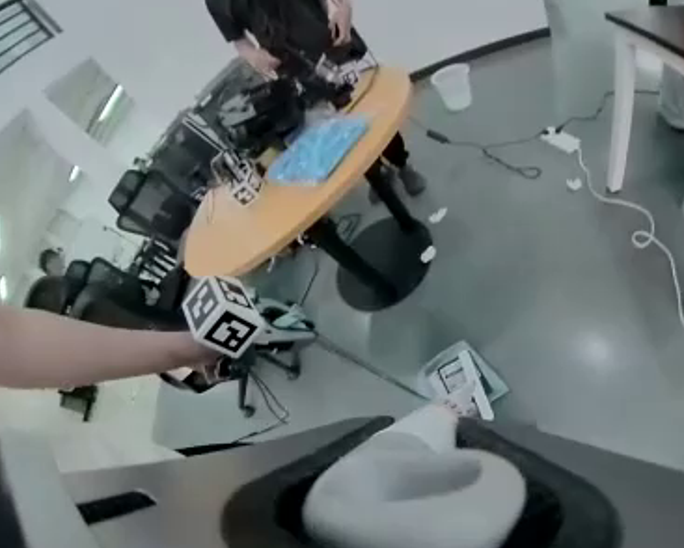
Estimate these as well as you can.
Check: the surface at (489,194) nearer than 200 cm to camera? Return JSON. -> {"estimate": true}
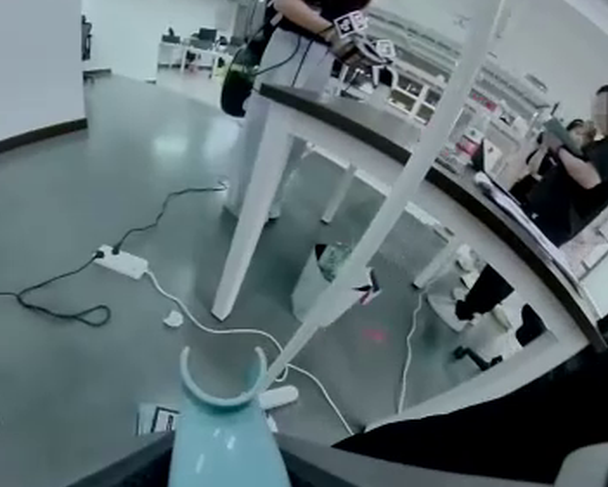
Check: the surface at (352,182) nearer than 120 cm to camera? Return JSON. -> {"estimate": false}
